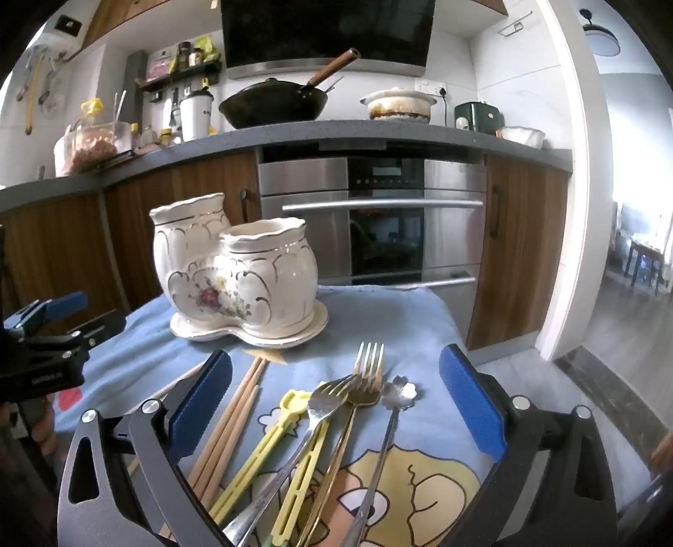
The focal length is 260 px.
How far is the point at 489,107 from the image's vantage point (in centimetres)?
82.8

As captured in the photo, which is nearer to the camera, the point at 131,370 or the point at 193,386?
the point at 193,386

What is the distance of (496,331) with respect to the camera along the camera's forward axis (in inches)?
31.64

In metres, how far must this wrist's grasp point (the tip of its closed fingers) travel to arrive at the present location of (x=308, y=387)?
0.09

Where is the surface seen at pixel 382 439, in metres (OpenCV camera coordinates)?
(0.030, 0.108, 0.147)

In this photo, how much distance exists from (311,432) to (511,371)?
99.6 cm

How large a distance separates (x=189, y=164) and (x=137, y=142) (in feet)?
2.13

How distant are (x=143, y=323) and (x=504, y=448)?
15.38 inches

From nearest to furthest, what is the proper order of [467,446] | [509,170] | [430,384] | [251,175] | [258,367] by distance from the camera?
[467,446] < [430,384] < [258,367] < [251,175] < [509,170]

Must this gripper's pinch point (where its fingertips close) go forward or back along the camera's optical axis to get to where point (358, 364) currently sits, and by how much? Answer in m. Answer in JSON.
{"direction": "forward", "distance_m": 0.086}

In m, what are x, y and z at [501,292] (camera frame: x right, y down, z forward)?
(0.549, 0.048, 0.740)

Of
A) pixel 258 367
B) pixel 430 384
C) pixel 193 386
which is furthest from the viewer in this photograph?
pixel 258 367

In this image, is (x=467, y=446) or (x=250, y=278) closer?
(x=467, y=446)

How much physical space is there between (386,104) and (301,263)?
2.526ft

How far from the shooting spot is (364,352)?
23.7cm

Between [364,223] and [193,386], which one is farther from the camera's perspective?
[364,223]

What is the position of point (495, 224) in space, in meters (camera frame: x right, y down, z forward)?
(0.463, -0.157, 0.646)

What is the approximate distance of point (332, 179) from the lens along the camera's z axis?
56.4cm

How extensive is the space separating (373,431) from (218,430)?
112mm

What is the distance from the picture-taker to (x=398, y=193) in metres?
0.59

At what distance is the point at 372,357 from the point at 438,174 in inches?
21.44

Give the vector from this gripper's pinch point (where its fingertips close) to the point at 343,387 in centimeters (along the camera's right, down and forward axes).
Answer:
(0.4, 4.6, 5.3)

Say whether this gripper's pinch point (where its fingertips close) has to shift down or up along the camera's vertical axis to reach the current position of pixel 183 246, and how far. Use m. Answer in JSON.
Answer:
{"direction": "up", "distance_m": 0.065}

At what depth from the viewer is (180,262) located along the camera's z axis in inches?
8.18

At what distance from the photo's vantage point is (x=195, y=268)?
21.3cm

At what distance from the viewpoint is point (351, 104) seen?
98.1 cm

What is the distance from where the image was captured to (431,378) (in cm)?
19.6
